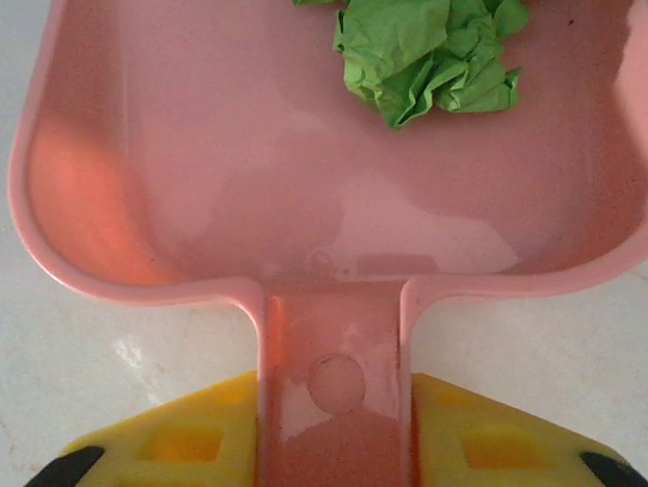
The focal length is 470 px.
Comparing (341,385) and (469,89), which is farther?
(469,89)

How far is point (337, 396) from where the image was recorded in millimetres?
78

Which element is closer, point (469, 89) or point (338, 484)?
point (338, 484)

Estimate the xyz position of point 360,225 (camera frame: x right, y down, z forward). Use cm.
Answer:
(0.9, -0.4, 11.7)

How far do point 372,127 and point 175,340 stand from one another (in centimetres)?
7.3

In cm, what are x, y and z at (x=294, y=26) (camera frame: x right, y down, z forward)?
(-0.8, -6.0, 12.8)

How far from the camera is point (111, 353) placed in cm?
12.0

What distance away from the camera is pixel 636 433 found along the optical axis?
0.337ft

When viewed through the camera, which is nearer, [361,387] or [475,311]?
[361,387]

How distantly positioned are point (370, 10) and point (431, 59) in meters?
0.018

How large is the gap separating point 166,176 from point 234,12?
0.165ft

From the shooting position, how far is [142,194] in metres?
0.123

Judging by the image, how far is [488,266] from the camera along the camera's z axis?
0.112 meters

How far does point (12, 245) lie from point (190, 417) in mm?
85

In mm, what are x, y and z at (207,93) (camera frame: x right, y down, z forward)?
(-32, -41, 127)

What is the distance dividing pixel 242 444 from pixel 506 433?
0.133ft

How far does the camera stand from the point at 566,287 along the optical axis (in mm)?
83

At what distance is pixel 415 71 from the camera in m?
0.109

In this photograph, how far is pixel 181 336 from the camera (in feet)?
0.388

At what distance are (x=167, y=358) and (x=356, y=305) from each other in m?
0.060

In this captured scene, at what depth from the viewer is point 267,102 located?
0.124 m
